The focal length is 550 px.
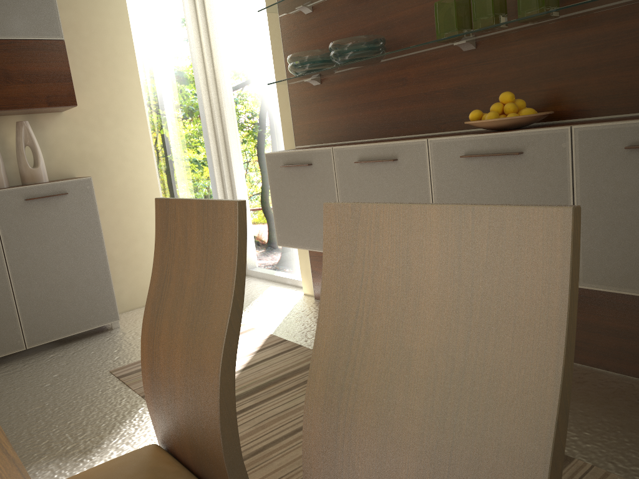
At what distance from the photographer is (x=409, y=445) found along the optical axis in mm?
647

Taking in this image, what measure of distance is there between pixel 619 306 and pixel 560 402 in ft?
6.36

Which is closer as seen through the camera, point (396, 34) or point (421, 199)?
point (421, 199)

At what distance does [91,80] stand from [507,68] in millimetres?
2791

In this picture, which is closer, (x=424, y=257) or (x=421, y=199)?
(x=424, y=257)

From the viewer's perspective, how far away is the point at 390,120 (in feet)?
9.60

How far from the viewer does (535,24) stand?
85.0 inches

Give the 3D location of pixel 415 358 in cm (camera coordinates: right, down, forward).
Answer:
(12, 14, 66)

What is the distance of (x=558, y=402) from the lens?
0.53 metres

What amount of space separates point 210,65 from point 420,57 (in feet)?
7.37

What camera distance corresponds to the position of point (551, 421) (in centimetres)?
53

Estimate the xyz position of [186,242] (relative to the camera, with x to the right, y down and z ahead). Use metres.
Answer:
(-0.27, 0.01, 1.12)

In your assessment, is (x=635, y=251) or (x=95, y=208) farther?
(x=95, y=208)

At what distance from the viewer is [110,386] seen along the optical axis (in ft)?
9.11

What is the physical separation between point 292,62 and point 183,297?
2155mm

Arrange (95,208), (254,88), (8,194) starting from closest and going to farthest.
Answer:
1. (8,194)
2. (95,208)
3. (254,88)

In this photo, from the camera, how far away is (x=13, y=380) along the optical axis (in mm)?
3007

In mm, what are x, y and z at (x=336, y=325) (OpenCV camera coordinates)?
(23, 119, 764)

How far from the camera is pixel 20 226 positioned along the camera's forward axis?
3279 millimetres

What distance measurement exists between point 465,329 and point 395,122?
7.91ft

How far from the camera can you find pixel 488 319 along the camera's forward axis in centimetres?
59

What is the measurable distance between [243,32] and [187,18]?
59cm

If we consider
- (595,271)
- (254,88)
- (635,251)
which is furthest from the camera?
(254,88)
